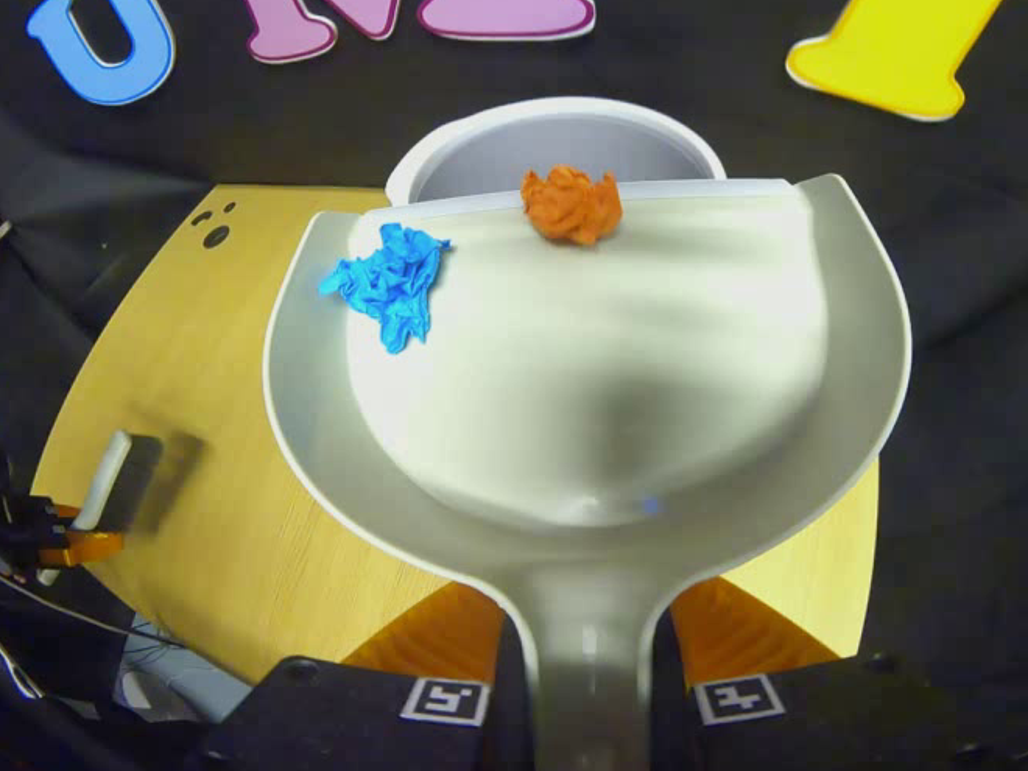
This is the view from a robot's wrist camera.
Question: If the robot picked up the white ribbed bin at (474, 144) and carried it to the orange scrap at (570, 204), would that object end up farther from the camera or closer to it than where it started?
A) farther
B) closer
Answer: B

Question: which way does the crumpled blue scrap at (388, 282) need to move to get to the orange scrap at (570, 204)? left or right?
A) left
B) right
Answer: B

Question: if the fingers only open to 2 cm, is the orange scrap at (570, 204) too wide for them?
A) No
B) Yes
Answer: B

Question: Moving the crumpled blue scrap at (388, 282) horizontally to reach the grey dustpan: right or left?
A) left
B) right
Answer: B

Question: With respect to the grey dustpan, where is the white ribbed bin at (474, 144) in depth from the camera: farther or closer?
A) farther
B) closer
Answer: A

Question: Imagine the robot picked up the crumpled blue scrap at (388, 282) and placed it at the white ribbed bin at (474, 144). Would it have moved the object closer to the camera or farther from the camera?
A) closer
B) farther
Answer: B

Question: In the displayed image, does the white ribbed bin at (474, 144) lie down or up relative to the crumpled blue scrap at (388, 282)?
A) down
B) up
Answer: B

